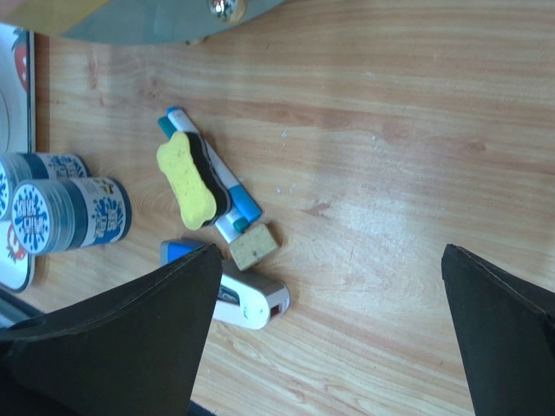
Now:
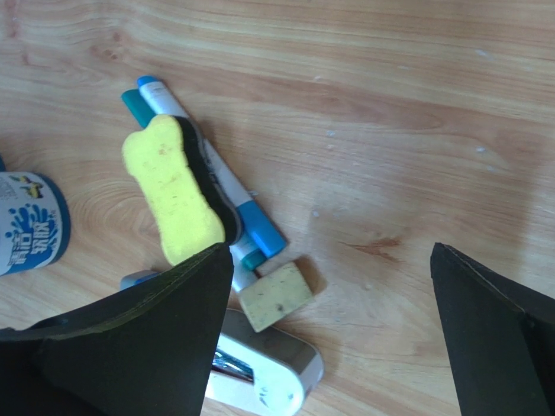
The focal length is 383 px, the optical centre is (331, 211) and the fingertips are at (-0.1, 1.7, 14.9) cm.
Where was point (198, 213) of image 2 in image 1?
[201, 192]
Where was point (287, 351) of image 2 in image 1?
[261, 283]
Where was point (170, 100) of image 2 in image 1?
[187, 121]
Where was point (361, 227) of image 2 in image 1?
[306, 197]
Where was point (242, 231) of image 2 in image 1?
[231, 204]
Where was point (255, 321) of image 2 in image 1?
[239, 262]
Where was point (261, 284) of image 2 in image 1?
[243, 238]
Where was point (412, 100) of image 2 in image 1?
[330, 109]
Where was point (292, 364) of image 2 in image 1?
[263, 290]
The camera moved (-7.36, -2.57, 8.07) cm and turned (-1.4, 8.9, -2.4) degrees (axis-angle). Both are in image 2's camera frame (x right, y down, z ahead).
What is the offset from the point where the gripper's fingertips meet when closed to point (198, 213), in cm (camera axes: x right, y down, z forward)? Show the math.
Match in image 1: (201, 192)
Lens distortion: small
Without the rotation = (201, 192) rotated by (1.4, -8.9, 2.4) degrees = (131, 174)
Shift in x = 131 - 198 = -67 px
Pixels from centre = 131 - 331 = -200 px
Depth = (focal length × move right - pixels from centre × move ahead) / shift = (383 × (-7.36) - (-200) × 8.07) / (-67) = (-2818.88 - (-1614)) / (-67) = -1204.88 / (-67) = 18.0 cm
Right of the camera = (x - centre x) × depth / focal length = (198 - 331) × 18.0 / 383 = -6.3 cm
Down from the camera = (y - centre y) × depth / focal length = (213 - 211) × 18.0 / 383 = 0.1 cm
Offset = (right, down, depth) - fingertips = (-6.3, 0.1, 18.0) - (-0.1, 1.7, 14.9) = (-6.2, -1.6, 3.1) cm
Between the fingers? no
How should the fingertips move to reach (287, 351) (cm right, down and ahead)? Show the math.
Match in image 1: (261, 283)
Lens distortion: small
Without the rotation = (261, 283) rotated by (1.4, -8.9, 2.4) degrees = (195, 272)
Shift in x = 195 - 287 = -92 px
Pixels from centre = 195 - 331 = -136 px
Depth = (focal length × move right - pixels from centre × move ahead) / shift = (383 × (-7.36) - (-136) × 8.07) / (-92) = (-2818.88 - (-1097.52)) / (-92) = -1721.36 / (-92) = 18.7 cm
Right of the camera = (x - centre x) × depth / focal length = (287 - 331) × 18.7 / 383 = -2.1 cm
Down from the camera = (y - centre y) × depth / focal length = (351 - 211) × 18.7 / 383 = 6.8 cm
Offset = (right, down, depth) - fingertips = (-2.1, 6.8, 18.7) - (-0.1, 1.7, 14.9) = (-2.0, 5.1, 3.8) cm
Between the fingers? no
